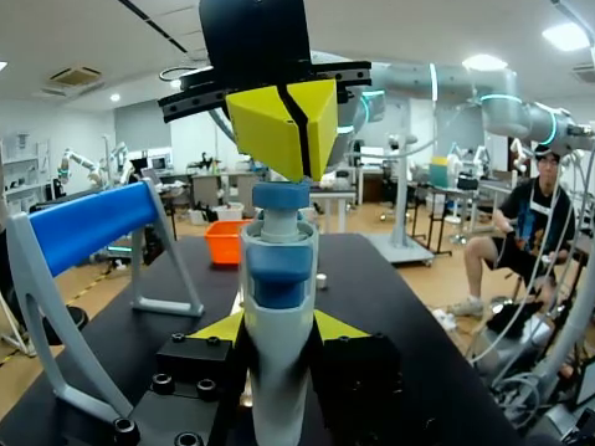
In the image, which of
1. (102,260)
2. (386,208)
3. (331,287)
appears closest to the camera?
(331,287)

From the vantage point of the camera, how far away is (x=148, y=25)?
187.9 cm

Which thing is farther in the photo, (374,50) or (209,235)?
(374,50)

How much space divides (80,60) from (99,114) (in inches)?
117.00

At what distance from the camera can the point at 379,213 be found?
15.245 ft

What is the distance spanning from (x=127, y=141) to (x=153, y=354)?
21.179 ft

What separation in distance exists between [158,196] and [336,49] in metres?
3.906

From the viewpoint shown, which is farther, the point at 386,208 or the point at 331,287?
the point at 386,208

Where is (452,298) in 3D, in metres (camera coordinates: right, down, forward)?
(1.244, 0.606, 1.784)

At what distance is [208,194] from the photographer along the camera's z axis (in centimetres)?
407.3

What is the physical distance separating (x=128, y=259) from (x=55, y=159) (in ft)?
10.249

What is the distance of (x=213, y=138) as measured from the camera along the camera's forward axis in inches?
203.15

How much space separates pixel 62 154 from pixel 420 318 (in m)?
5.686

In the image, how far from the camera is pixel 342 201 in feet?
6.853

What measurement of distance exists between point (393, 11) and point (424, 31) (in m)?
0.664

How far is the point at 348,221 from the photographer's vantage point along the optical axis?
4122 mm

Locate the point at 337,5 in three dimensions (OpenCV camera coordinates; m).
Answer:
(0.467, -2.231, 2.021)

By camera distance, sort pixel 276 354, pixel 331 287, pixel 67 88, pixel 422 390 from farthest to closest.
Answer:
1. pixel 67 88
2. pixel 331 287
3. pixel 422 390
4. pixel 276 354

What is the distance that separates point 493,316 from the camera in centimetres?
89.3

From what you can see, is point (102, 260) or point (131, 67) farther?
point (131, 67)

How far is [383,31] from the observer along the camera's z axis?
2.569 meters

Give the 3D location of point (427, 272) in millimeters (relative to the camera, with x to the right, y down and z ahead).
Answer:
(1231, 471, 2246)

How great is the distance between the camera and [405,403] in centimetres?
26.9
